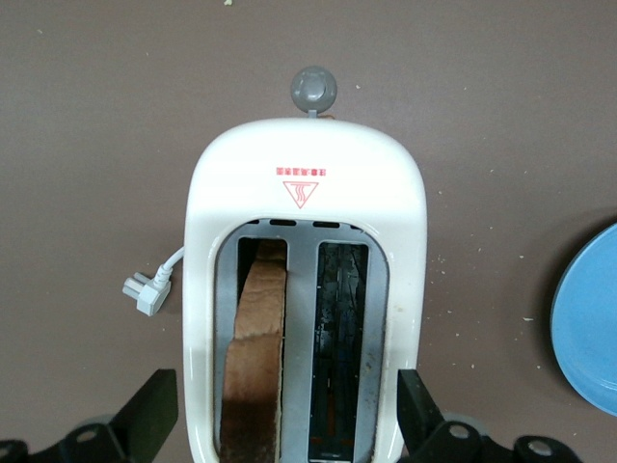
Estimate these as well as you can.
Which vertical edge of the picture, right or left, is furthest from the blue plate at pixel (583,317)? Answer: left
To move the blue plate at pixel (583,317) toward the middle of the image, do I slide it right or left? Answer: left
